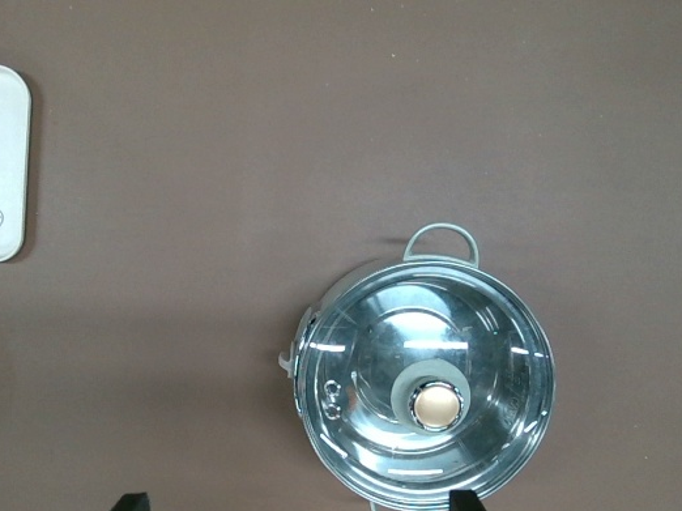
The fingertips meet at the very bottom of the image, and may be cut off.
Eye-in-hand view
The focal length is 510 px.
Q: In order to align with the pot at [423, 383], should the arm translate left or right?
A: right
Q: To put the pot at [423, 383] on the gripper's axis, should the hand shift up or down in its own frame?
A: down
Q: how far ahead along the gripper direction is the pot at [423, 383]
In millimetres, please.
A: about 271 millimetres
